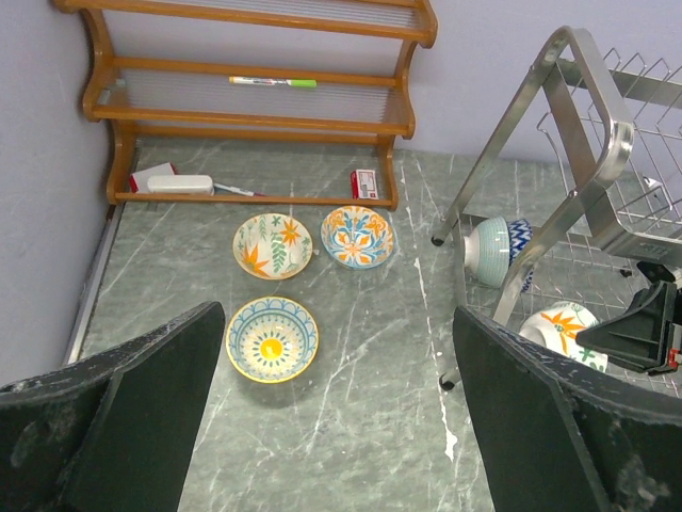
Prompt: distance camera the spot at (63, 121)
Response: It's roughly 55 cm from the lens.

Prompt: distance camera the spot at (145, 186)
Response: It's roughly 70 cm from the lens.

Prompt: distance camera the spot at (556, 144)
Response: It's roughly 89 cm from the lens.

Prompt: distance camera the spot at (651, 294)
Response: It's roughly 47 cm from the lens.

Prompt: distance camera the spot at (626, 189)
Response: It's roughly 93 cm from the lens.

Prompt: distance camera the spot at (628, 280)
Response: It's roughly 79 cm from the lens.

